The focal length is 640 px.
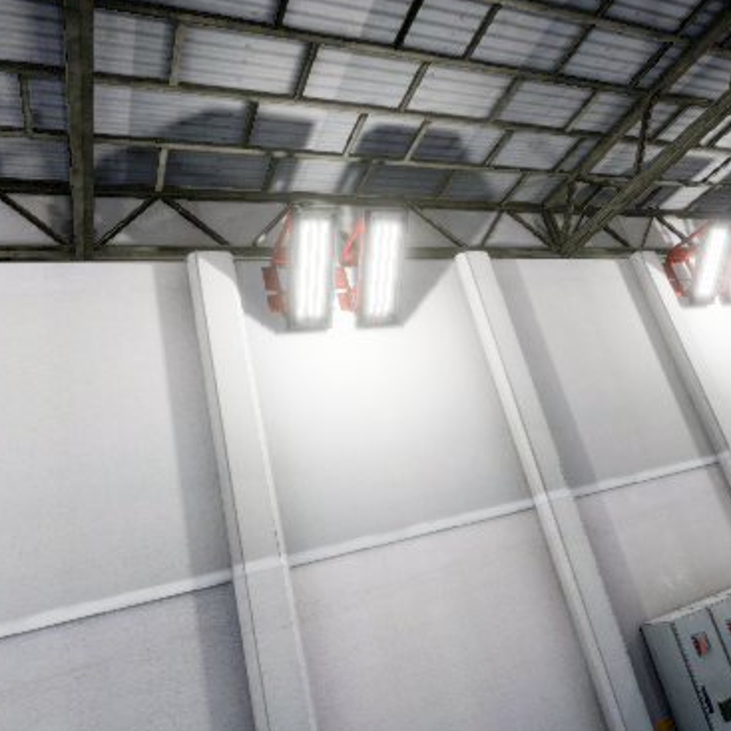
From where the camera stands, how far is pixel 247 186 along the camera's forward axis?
360 inches

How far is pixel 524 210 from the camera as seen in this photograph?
1111cm

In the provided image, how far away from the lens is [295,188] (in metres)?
9.41

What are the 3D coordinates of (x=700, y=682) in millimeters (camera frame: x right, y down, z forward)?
(4156, 3893, 7774)

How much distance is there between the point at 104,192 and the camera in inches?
331

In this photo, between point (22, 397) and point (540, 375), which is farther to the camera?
point (540, 375)

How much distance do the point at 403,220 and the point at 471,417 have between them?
2.91 metres

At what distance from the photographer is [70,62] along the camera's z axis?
5.32 metres

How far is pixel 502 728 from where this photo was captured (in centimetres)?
745

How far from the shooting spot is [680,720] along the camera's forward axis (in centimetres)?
802

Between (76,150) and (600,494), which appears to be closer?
(76,150)

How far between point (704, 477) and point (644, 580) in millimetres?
2306

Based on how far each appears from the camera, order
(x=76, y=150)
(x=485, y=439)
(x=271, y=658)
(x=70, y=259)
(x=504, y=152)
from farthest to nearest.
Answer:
(x=504, y=152)
(x=485, y=439)
(x=70, y=259)
(x=271, y=658)
(x=76, y=150)

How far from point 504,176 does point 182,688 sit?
8.36m

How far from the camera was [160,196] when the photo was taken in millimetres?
8687

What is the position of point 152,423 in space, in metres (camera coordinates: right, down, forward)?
(-2.37, 0.63, 7.50)

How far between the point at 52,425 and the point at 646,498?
8041 mm

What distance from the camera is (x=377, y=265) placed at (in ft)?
28.3

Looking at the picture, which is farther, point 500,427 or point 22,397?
point 500,427

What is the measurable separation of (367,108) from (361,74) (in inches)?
20.3

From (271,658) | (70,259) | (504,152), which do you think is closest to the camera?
(271,658)

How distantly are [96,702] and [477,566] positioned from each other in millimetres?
4313

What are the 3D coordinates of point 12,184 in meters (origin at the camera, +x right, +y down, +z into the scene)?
(-4.26, -2.24, 8.07)
